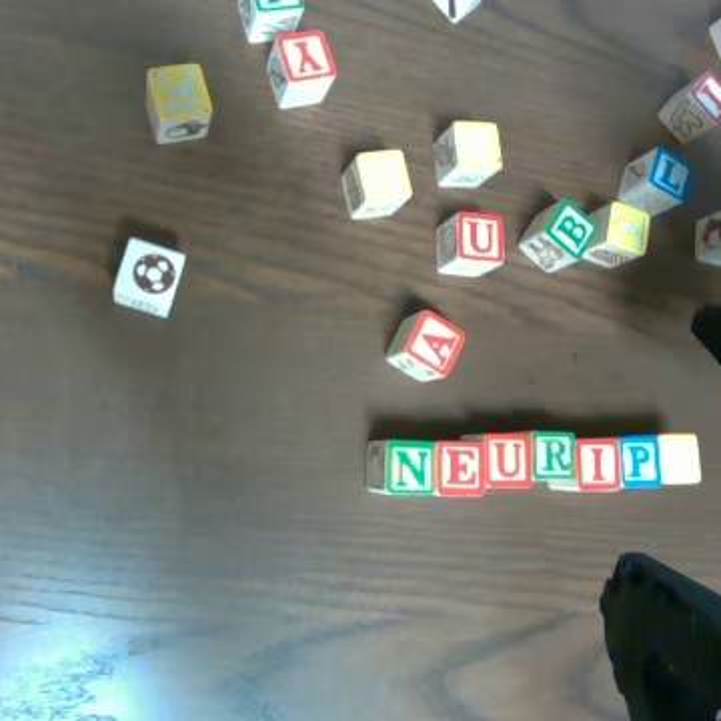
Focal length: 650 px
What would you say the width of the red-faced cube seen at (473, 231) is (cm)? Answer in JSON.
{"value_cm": 3.9}

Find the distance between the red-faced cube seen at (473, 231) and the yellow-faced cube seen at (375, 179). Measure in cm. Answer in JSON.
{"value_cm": 6.7}

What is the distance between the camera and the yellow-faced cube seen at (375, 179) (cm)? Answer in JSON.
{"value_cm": 37.8}

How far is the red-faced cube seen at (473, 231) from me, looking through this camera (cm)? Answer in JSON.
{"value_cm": 38.9}

